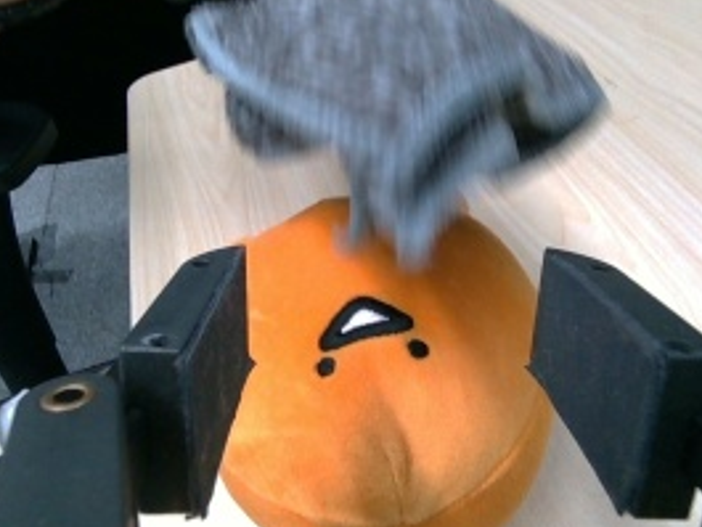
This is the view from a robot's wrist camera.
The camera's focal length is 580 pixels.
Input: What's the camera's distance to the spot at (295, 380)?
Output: I'd estimate 16.7 cm.
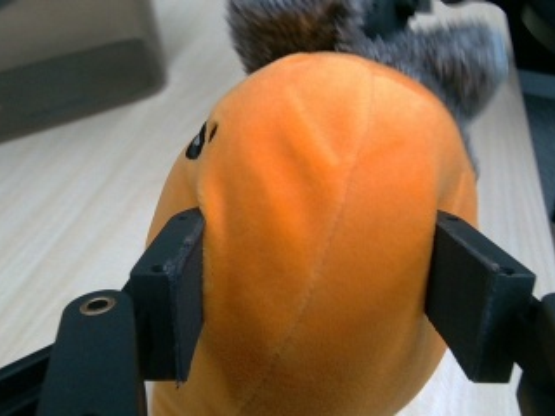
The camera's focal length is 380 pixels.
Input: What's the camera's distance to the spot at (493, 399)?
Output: I'd estimate 16.5 cm.
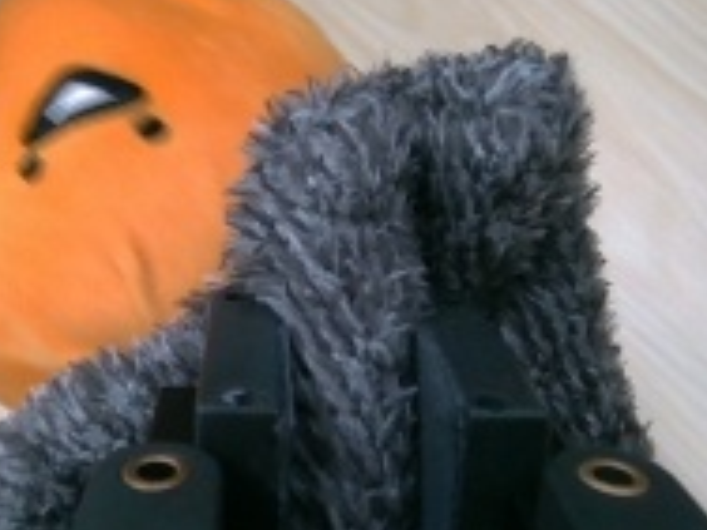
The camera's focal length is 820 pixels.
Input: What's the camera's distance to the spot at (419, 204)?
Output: I'd estimate 9.6 cm.
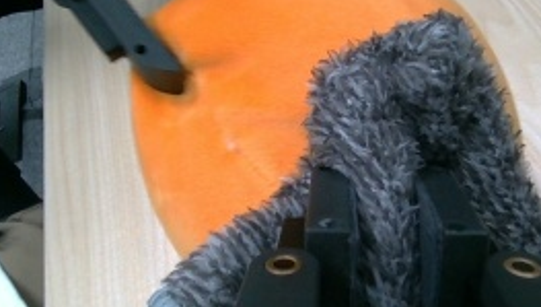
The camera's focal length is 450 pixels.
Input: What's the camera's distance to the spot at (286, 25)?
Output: I'd estimate 12.1 cm.
